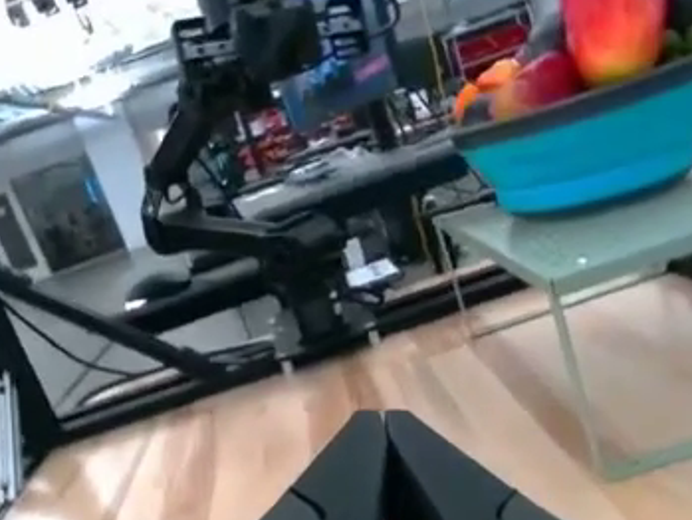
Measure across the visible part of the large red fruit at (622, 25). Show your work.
Physical size ~ 5.5 cm
Opposite edges: (566, 25), (663, 25)
Size in pixels = 663 - 566 = 97 px
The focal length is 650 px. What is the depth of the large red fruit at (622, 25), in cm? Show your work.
Distance = focal length * physical size / size in pixels = 650 * 5.5 / 97 = 36.9 cm
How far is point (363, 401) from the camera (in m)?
0.617
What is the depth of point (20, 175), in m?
3.880
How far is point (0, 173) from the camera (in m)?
3.850
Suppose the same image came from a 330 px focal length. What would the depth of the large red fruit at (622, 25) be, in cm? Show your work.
Distance = focal length * physical size / size in pixels = 330 * 5.5 / 97 = 18.7 cm
